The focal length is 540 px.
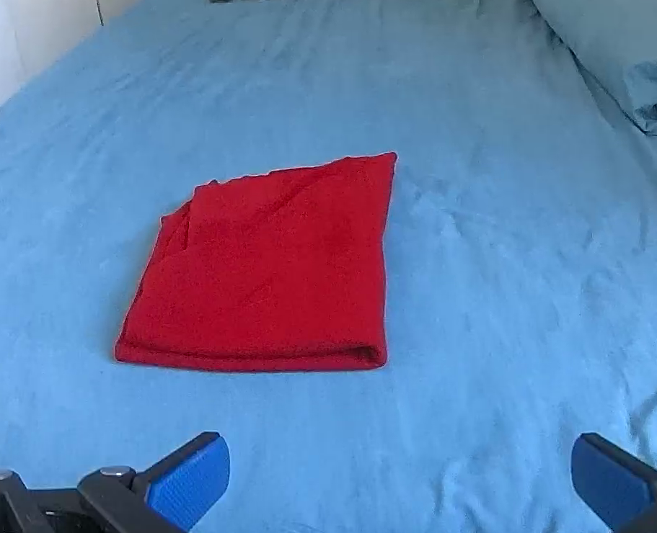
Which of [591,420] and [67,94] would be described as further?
[67,94]

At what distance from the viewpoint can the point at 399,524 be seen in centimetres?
31.7

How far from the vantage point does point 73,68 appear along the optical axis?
1.071m

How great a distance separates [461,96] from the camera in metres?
0.759

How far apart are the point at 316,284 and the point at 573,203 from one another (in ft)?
1.004

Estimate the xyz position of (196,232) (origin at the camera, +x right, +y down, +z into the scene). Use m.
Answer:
(-0.129, -0.035, 0.511)

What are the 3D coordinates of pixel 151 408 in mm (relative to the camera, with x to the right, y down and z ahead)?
(-146, 111, 405)

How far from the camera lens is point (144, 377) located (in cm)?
42.9

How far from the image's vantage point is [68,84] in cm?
100.0

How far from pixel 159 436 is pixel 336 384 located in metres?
0.146

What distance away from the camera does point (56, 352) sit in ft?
1.503

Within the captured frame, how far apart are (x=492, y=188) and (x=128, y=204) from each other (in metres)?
0.433

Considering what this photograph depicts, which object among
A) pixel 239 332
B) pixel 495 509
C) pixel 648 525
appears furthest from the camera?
pixel 239 332

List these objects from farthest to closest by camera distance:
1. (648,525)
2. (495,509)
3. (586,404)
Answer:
(586,404)
(495,509)
(648,525)

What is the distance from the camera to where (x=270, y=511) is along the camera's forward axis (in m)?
0.333

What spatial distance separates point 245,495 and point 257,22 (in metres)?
1.112

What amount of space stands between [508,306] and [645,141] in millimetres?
375

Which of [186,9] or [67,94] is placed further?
[186,9]

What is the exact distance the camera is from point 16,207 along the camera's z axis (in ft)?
2.173

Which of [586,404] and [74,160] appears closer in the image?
[586,404]

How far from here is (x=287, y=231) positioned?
0.505 meters

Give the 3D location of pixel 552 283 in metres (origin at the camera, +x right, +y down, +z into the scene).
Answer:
(0.207, 0.013, 0.463)

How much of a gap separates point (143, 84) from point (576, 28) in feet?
2.594
